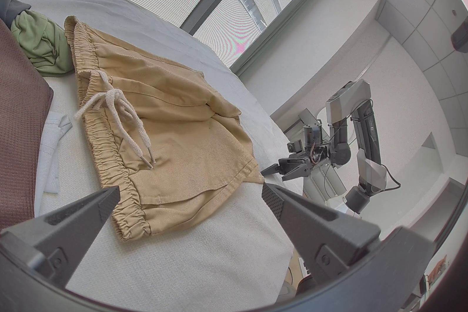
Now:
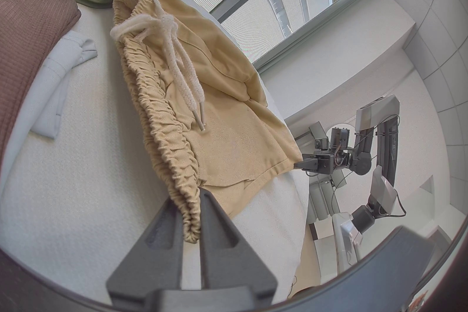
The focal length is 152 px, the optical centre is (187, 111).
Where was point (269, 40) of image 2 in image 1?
[246, 37]
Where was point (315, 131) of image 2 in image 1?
[305, 118]
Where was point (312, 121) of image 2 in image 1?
[300, 109]
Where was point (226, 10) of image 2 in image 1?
[200, 16]
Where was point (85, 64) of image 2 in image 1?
[65, 135]
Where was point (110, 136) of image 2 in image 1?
[91, 184]
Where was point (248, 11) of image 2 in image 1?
[220, 14]
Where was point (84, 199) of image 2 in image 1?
hidden
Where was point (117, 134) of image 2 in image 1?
[95, 181]
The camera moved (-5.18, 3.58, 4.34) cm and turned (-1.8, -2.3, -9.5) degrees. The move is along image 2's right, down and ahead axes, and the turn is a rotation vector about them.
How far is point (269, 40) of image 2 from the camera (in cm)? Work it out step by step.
Match in image 1: (246, 37)
Lens distortion: too large to triangulate
Estimated depth ≈ 165.6 cm
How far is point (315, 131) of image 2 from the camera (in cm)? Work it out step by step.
Match in image 1: (305, 118)
Lens distortion: too large to triangulate
Estimated depth ≈ 176.5 cm
